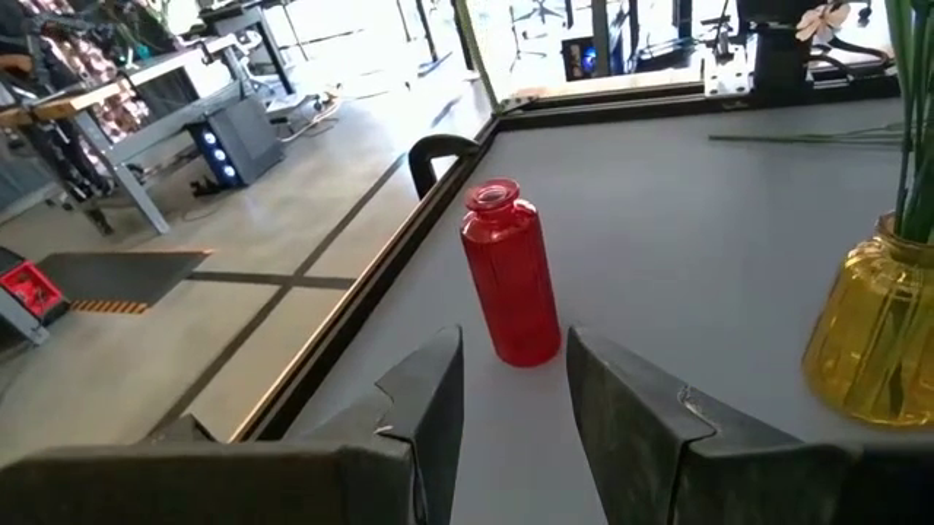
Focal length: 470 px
Question: On the image's horizontal axis, does the red vase at pixel (501, 226) fall left or right of the yellow vase at pixel (867, 365)?
Answer: left

Question: To place the red vase at pixel (501, 226) at the yellow vase at pixel (867, 365), would a person move it down or up in the picture?
Answer: down

